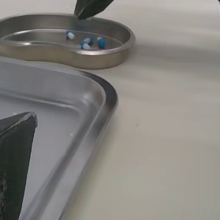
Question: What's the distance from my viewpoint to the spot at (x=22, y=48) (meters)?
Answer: 0.333 m

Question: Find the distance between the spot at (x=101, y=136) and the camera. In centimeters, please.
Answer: 21.4 cm

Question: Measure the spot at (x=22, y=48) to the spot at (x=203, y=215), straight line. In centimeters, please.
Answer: 24.7 cm

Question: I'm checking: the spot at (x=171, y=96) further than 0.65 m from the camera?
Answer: no

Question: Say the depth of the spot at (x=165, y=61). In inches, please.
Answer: 13.6 in

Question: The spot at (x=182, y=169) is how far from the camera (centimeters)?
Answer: 21.3 cm

